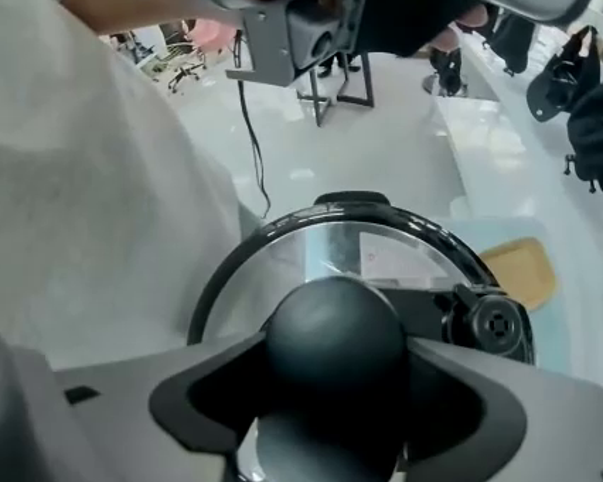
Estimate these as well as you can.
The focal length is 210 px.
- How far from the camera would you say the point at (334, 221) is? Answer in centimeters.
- ~16.3 centimeters
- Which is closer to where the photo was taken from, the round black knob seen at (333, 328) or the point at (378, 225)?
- The round black knob seen at (333, 328)
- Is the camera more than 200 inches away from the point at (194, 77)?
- Nope
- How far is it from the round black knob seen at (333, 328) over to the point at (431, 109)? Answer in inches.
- ~74.7 inches
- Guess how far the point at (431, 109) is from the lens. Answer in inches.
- ~51.5 inches
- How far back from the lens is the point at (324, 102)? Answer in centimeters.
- ~148.8 centimeters
